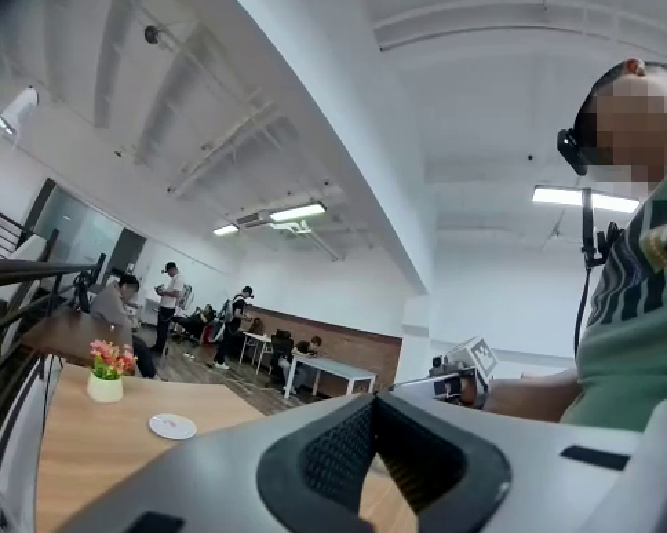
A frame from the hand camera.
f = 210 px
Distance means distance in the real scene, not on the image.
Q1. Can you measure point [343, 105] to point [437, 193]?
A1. approx. 2.01 m

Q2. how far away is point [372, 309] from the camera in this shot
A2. approx. 3.55 m

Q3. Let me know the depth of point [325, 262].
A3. approx. 4.60 m

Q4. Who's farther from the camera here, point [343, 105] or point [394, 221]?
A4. point [394, 221]

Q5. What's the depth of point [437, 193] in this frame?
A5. approx. 2.56 m

